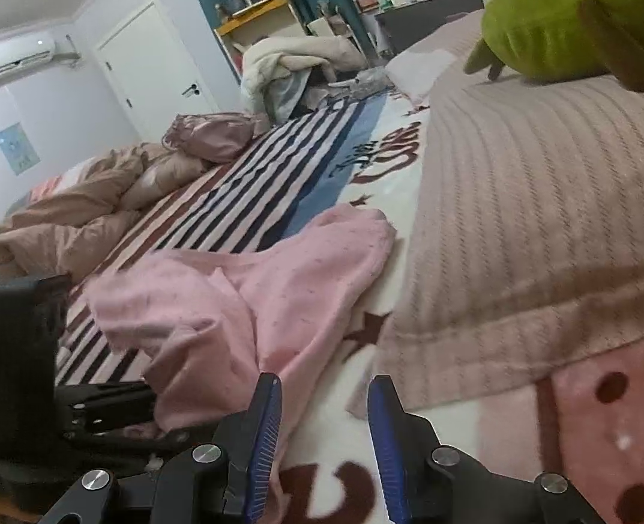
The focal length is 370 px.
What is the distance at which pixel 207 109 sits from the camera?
10.203 ft

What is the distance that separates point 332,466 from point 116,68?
4.003 meters

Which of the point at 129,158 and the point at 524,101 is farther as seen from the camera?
the point at 129,158

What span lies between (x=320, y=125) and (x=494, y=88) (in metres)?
0.751

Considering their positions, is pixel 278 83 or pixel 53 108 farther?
pixel 53 108

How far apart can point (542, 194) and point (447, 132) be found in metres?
0.198

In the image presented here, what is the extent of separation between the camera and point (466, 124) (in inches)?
12.27

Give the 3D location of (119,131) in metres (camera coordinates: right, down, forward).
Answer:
(-1.969, -1.312, 3.072)

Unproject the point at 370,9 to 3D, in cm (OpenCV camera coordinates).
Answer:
(38.8, -201.8, 242.9)

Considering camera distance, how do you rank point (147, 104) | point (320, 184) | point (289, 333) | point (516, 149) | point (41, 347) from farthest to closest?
1. point (147, 104)
2. point (320, 184)
3. point (289, 333)
4. point (516, 149)
5. point (41, 347)

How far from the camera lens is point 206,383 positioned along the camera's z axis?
20.0cm

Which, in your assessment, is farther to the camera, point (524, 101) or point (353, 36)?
point (353, 36)

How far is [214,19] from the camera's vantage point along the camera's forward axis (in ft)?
8.229

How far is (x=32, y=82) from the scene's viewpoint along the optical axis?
2158 millimetres

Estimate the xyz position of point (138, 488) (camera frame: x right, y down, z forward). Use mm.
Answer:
(-42, 51, 65)

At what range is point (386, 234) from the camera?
0.326 metres

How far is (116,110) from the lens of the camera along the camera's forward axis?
3066 millimetres

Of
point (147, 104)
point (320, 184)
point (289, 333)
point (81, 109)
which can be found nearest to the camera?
point (289, 333)

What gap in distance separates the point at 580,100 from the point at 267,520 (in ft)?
1.040

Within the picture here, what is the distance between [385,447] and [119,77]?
13.170ft

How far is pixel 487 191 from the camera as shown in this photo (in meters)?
0.189

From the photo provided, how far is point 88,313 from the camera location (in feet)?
1.924

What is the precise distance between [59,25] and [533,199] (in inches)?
167.48
